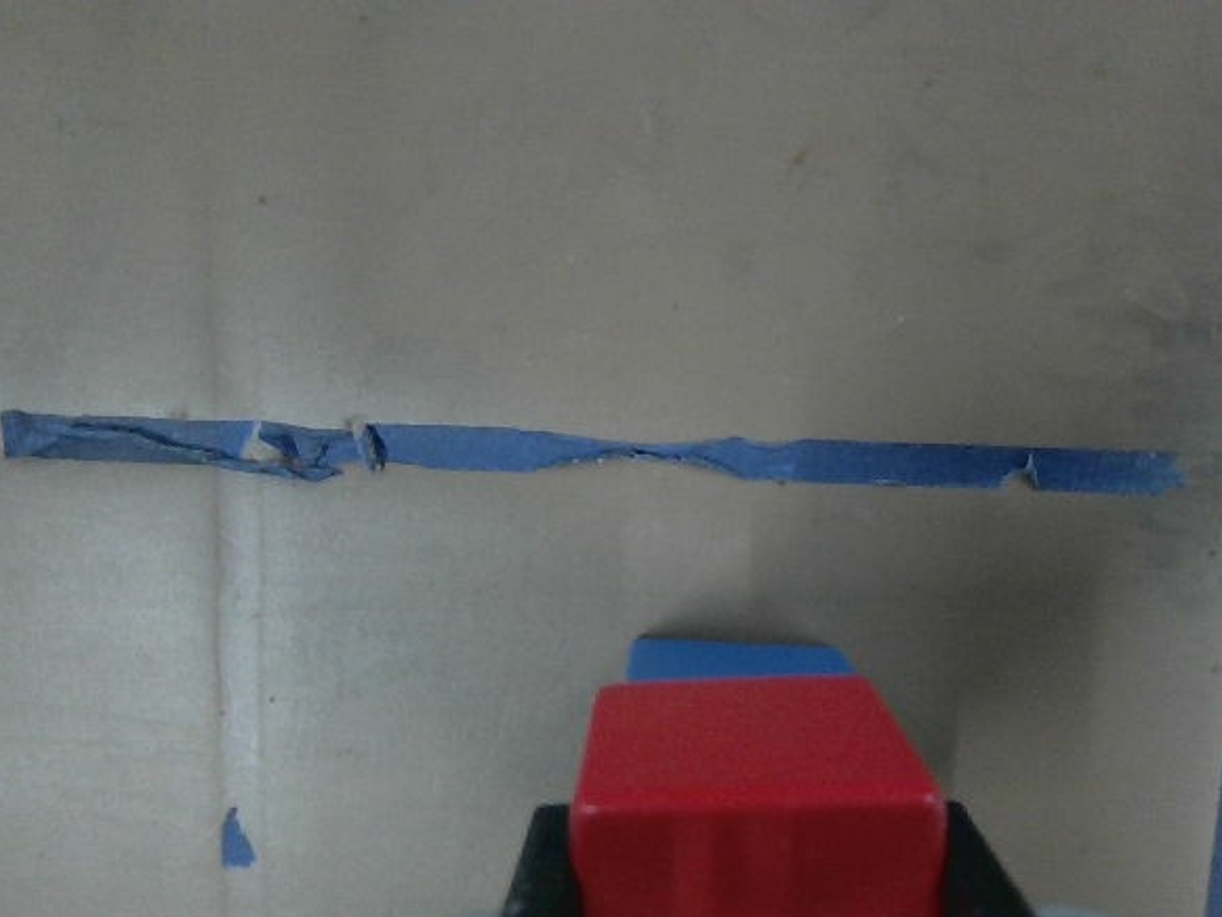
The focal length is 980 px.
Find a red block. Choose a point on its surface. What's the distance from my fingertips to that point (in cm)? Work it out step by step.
Where the fingertips would meet: pixel (747, 856), depth ≈ 16.0 cm
Red block: pixel (762, 819), depth ≈ 12.8 cm
Forward = object depth − fingertip depth = 12.8 − 16.0 = -3.2 cm
Right of the fingertips ≈ 0.0 cm
Down from the fingertips ≈ -1.7 cm
Total distance = √(forward² + right² + down²) = √((-3.2)² + 0.0² + (-1.7)²) = 3.6 cm
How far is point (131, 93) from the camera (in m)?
0.211
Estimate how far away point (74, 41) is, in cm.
20.9
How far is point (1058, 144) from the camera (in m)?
0.213
